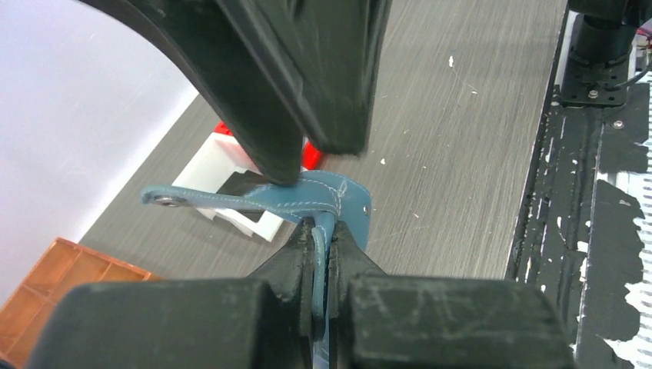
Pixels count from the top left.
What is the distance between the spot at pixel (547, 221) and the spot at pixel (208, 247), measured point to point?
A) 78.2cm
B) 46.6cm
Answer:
B
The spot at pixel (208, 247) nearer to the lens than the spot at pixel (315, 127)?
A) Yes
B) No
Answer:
B
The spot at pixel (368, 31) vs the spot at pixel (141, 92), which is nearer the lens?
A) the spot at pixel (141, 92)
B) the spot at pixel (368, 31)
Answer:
B
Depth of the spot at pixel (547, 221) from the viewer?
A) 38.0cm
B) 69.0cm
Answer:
A
